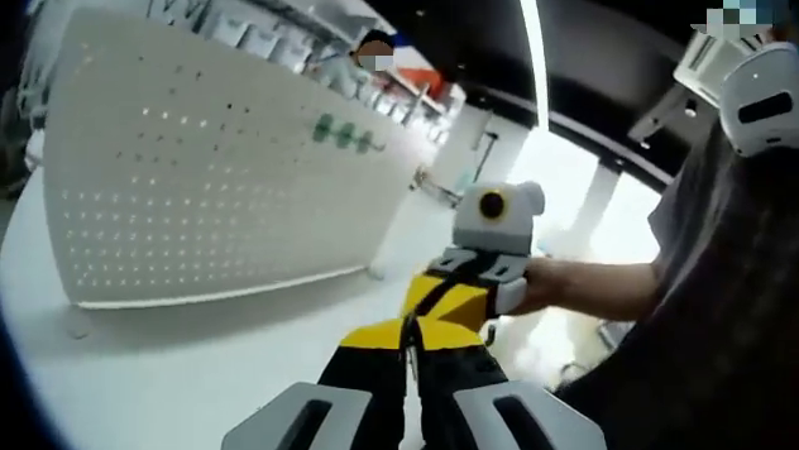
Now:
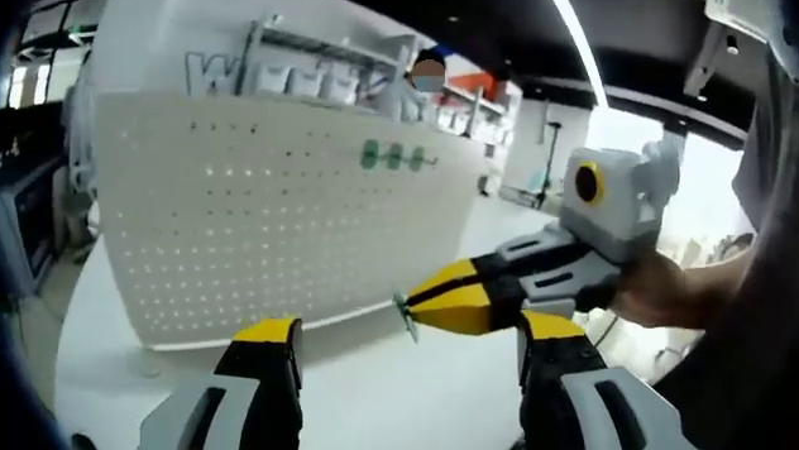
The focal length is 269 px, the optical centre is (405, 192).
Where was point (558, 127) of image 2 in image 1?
[495, 138]
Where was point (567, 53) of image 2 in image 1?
[521, 72]
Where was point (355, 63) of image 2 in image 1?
[313, 33]
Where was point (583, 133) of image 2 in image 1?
[517, 149]
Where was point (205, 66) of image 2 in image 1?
[168, 3]
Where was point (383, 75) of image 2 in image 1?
[336, 51]
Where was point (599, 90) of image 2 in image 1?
[543, 113]
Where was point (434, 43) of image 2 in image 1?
[394, 31]
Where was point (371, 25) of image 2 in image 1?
[338, 0]
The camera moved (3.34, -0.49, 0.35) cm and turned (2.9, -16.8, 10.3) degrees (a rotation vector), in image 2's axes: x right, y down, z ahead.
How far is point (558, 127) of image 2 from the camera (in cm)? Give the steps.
Match in image 1: (495, 138)
Lens distortion: too large to triangulate
Estimated depth ≈ 198.4 cm
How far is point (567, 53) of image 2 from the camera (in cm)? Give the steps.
Match in image 1: (521, 72)
Lens distortion: too large to triangulate
Estimated depth ≈ 305.2 cm
